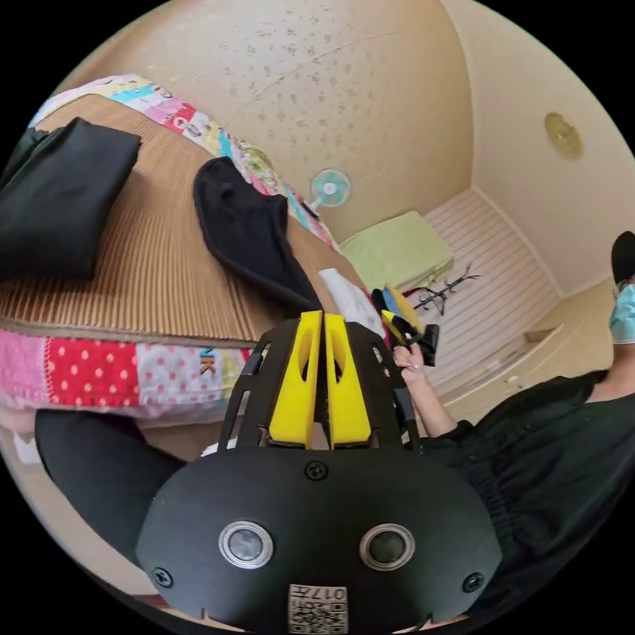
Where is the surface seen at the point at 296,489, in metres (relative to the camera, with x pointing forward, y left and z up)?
(0.042, 0.006, -0.047)

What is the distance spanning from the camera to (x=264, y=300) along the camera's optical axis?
0.43m

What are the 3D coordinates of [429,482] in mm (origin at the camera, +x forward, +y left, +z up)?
(40, -32, -49)

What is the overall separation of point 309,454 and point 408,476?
0.100ft

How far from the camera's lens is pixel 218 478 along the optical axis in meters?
0.04

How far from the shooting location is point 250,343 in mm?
342

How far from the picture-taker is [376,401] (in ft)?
0.23

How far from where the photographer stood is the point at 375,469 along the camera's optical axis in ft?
0.15

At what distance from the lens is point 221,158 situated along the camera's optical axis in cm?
61.8

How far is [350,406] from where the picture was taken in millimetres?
70

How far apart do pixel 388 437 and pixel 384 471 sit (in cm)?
1.6

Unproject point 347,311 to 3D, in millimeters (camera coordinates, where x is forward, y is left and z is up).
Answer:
(799, -123, 26)

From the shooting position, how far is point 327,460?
0.05 m

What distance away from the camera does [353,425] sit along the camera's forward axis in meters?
0.06

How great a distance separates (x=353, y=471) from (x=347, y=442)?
1.4 cm

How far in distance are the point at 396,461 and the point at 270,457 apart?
0.04 meters
